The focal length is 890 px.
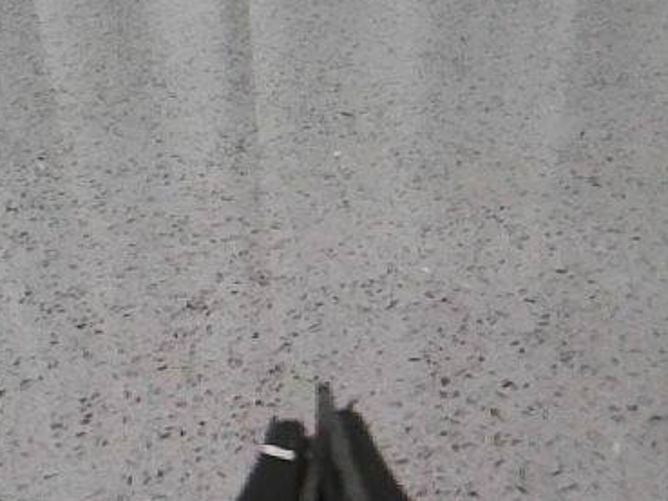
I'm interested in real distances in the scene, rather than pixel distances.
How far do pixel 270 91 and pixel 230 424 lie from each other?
0.647 feet

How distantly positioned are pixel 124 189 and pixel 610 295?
0.527 ft

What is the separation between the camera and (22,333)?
235 mm

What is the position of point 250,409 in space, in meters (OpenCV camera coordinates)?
(-0.020, 0.038, 0.210)

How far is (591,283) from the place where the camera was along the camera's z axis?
25.1 cm

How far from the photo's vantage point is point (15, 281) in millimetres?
256

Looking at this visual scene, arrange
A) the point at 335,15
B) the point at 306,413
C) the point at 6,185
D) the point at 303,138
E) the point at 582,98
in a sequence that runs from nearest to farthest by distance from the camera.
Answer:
the point at 306,413
the point at 6,185
the point at 303,138
the point at 582,98
the point at 335,15

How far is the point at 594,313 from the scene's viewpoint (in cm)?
24.0

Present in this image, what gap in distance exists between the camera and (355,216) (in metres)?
0.285

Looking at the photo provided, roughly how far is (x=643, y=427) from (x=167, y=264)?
0.137m

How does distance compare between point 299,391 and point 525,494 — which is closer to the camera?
point 525,494

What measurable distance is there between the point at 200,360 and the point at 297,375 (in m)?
0.026

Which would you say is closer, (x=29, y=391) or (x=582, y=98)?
(x=29, y=391)

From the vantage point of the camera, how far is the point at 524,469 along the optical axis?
19.4 centimetres

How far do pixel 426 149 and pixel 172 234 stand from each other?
101 mm

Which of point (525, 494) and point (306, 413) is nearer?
point (525, 494)

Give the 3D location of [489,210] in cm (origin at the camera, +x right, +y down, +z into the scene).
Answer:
(4.9, -1.3, 28.5)

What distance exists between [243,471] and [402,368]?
0.164 ft

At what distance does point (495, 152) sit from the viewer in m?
0.319

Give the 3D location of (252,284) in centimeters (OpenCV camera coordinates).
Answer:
(-2.3, 1.0, 25.3)

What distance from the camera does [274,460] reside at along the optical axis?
0.326 feet

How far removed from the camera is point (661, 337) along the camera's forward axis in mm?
231

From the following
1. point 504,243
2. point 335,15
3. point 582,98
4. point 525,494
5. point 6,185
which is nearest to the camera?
point 525,494
